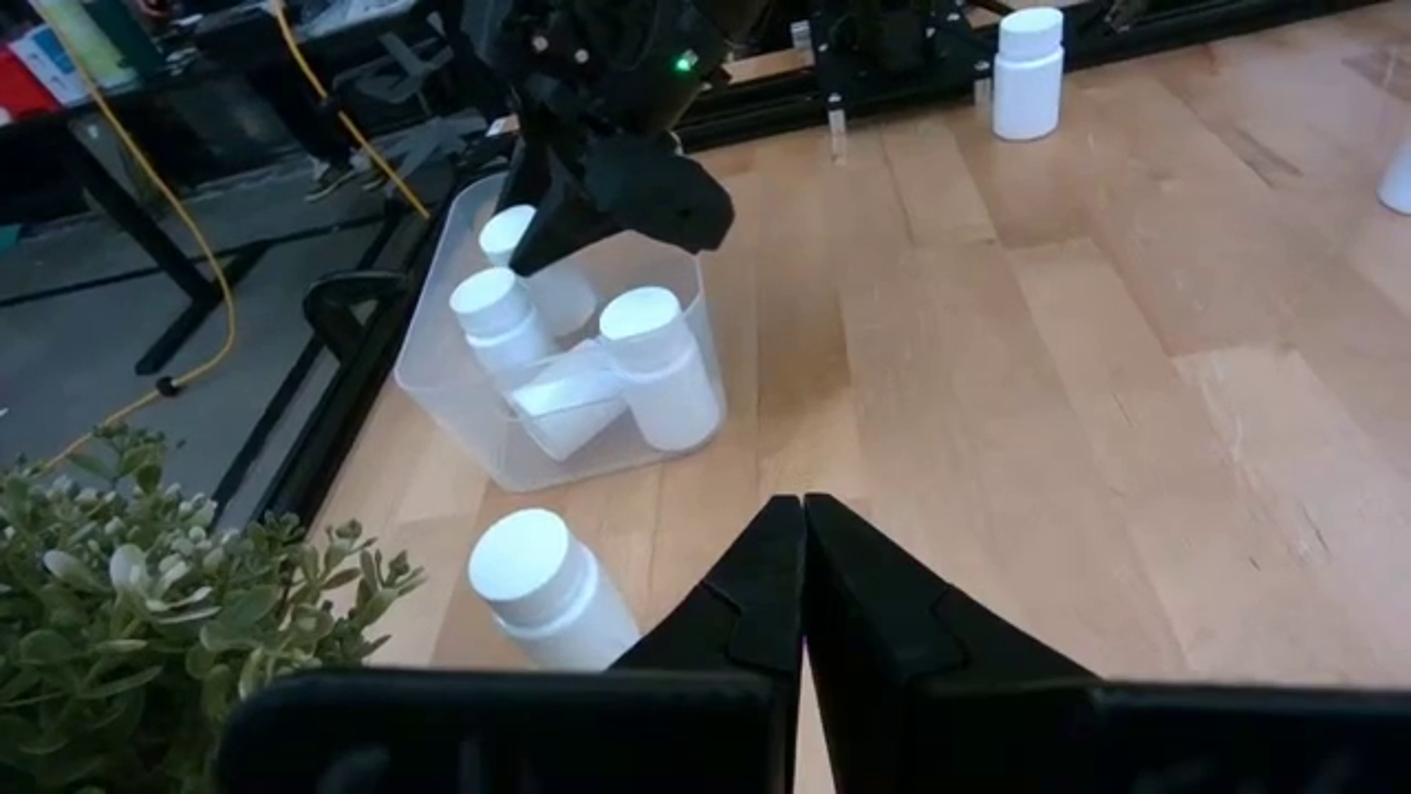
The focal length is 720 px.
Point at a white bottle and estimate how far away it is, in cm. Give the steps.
Location: (545, 587)
Endpoints: (501, 629), (597, 563)
Size in pixels = √((597 - 501)² + (629 - 563)²) = 116 px
True size ≈ 3.8 cm
Depth = focal length × true size / size in pixels = 720 × 3.8 / 116 = 23.6 cm
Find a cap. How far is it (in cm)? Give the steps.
Location: (1041, 40)
Endpoints: (999, 33), (1061, 33)
Size in pixels = 1061 - 999 = 62 px
True size ≈ 3.5 cm
Depth = focal length × true size / size in pixels = 720 × 3.5 / 62 = 40.6 cm
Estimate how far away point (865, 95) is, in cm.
52.4
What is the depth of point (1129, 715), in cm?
3.4
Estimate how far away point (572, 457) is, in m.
0.340
